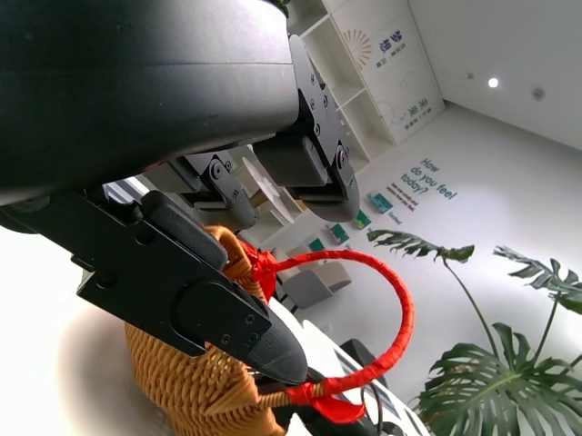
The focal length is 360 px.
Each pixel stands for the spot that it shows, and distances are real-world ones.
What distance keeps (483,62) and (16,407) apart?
3.633 m

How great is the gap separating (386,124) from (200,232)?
156.28 inches

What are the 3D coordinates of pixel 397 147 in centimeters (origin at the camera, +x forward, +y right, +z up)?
(388.0, 109.8, 76.0)

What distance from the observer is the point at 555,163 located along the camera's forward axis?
2844mm

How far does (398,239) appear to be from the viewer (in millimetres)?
2181

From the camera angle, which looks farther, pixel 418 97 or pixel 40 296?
pixel 418 97

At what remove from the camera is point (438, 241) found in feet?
9.689

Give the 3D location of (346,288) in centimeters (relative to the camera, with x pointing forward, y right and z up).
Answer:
(313.7, 44.4, -61.4)

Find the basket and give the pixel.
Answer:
(195,387)

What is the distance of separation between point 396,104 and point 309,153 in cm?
394.9

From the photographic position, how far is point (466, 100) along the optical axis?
3565mm

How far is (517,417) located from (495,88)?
2.725 metres

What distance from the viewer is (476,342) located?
2363 millimetres

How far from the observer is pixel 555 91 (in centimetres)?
261.5

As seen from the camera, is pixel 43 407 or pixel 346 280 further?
pixel 346 280

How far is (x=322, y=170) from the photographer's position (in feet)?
0.461

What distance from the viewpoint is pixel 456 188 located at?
124.82 inches

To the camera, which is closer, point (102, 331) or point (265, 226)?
point (102, 331)
